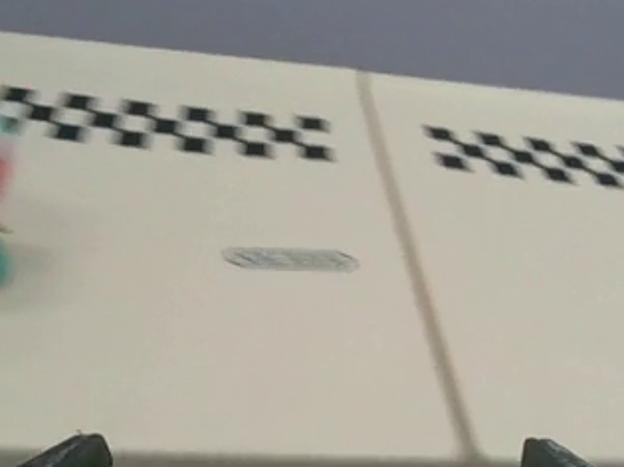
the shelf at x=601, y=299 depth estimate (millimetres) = 263
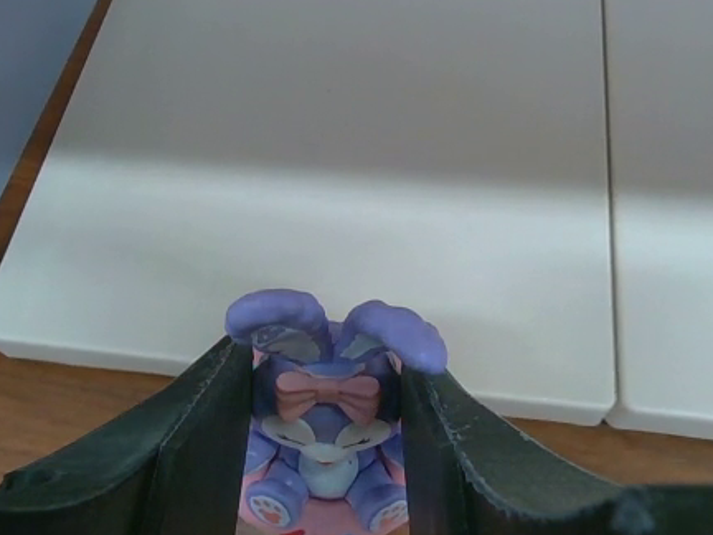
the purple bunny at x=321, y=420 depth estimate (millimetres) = 132
